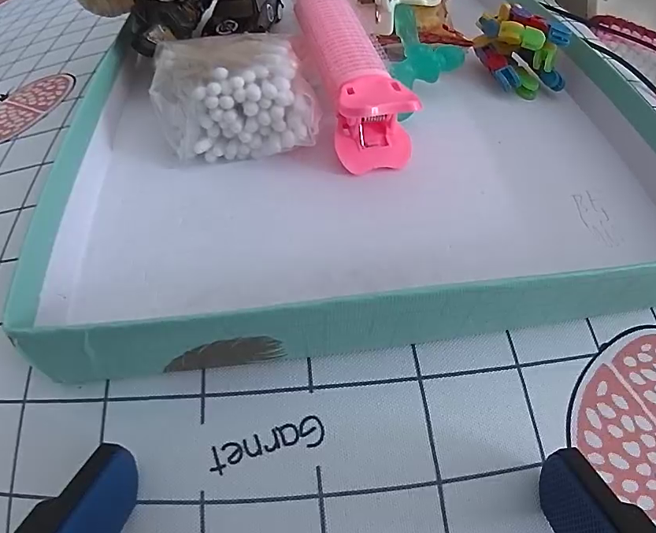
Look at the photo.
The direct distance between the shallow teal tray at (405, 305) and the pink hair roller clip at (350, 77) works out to 91 millimeters.
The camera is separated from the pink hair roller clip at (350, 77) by 162 millimeters.
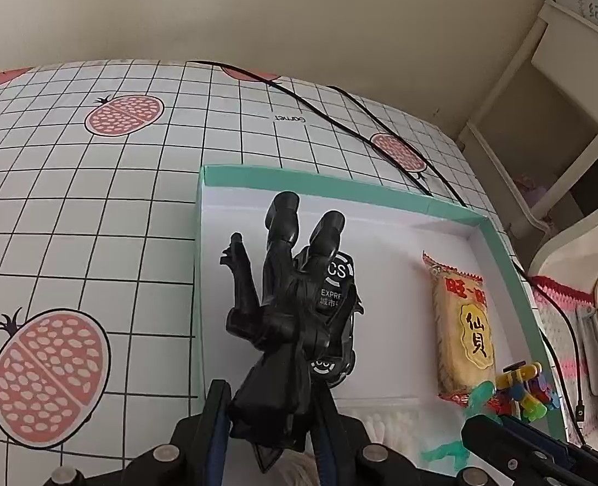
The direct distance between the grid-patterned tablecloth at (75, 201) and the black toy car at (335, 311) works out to 167 millimeters.
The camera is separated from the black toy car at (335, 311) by 148 millimeters.
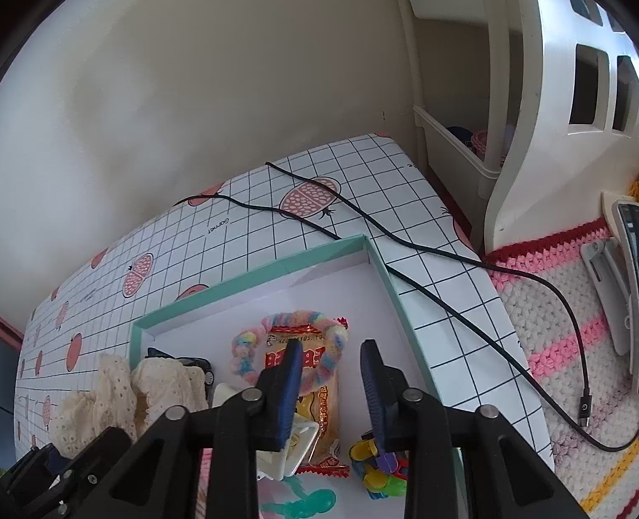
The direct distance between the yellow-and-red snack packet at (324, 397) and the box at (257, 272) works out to 104 millimeters.
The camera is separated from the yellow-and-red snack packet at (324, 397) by 127 millimeters.
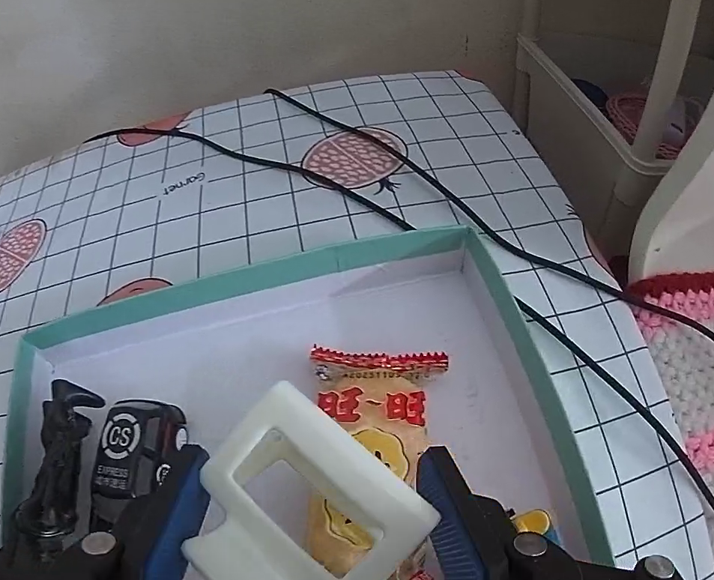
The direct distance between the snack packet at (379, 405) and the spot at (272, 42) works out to 367 millimeters.
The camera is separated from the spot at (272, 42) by 388 millimeters.
